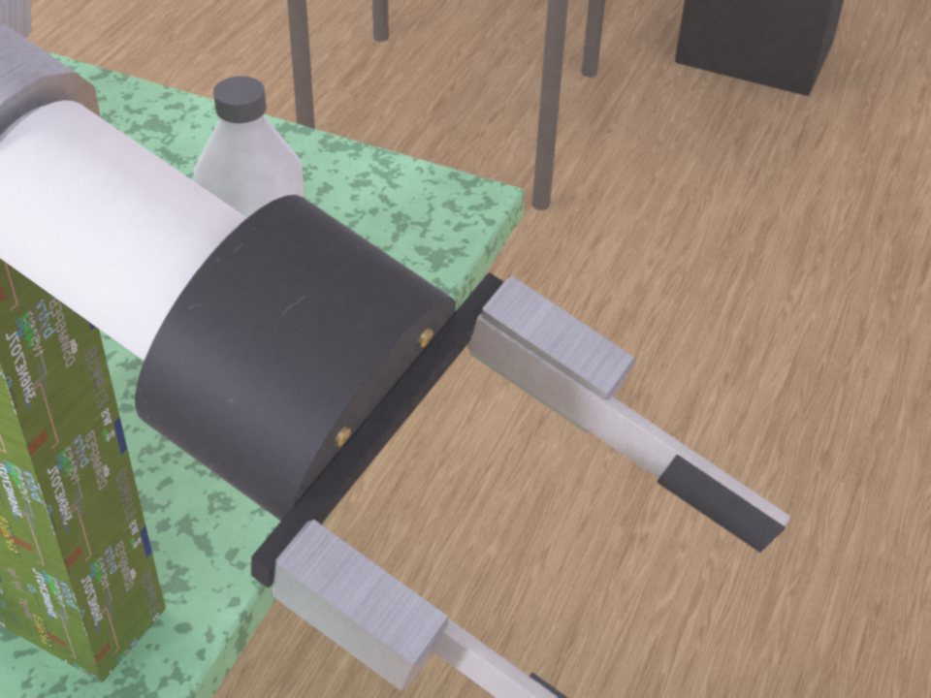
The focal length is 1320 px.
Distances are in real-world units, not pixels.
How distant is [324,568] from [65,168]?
0.12 meters

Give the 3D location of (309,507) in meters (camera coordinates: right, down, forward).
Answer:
(-0.036, 0.037, 0.310)

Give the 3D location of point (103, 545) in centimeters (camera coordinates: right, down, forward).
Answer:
(-18.2, 9.9, 66.6)

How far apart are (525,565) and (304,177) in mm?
685

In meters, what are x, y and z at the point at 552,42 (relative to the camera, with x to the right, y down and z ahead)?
(0.120, -0.423, 1.825)

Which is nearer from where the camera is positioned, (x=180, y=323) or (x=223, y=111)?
(x=180, y=323)

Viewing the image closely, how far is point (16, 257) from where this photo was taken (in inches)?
13.13

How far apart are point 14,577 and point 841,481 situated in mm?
1212

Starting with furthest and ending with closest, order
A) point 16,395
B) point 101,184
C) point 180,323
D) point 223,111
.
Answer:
point 223,111 → point 16,395 → point 101,184 → point 180,323

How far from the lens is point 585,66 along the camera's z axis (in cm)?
228.4

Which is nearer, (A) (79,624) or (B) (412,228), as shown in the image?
(A) (79,624)

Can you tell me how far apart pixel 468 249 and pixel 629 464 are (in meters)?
0.76

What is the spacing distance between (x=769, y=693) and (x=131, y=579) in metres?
0.94

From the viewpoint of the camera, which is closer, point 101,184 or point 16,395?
point 101,184

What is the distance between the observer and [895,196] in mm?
2082

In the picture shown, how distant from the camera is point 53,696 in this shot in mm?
712

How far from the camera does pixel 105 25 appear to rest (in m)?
2.37

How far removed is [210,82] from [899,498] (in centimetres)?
131.3

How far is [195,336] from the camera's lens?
303mm

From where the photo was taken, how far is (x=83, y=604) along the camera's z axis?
2.201 feet

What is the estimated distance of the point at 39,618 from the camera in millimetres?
705

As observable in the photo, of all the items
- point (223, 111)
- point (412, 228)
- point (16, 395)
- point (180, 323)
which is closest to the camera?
point (180, 323)

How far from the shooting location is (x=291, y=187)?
81.0 centimetres
